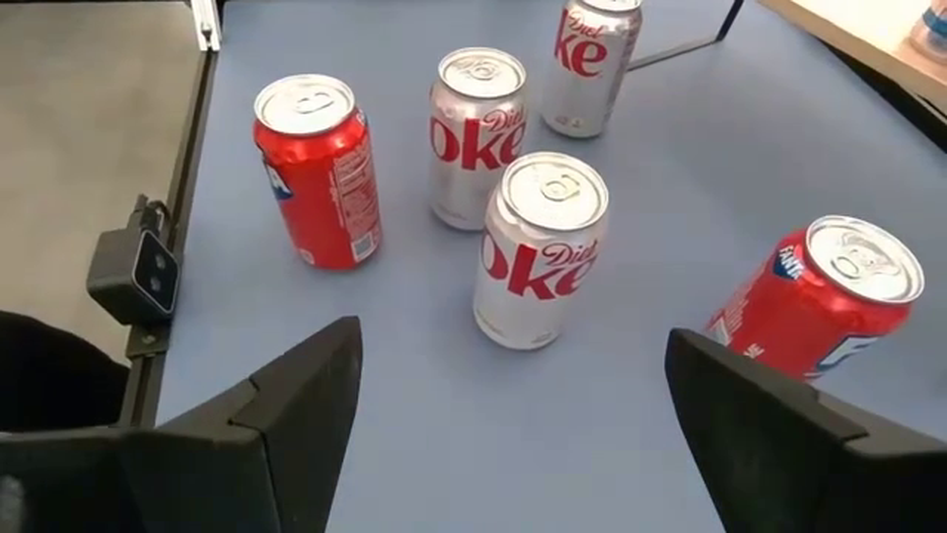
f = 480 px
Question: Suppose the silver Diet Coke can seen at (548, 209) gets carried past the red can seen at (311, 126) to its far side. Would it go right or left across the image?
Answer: Left

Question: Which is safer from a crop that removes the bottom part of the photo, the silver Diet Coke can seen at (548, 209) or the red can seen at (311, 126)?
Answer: The red can

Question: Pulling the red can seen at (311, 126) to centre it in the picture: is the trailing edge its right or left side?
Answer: Left

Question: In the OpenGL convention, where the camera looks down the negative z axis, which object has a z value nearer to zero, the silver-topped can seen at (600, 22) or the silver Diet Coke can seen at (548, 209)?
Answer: The silver Diet Coke can

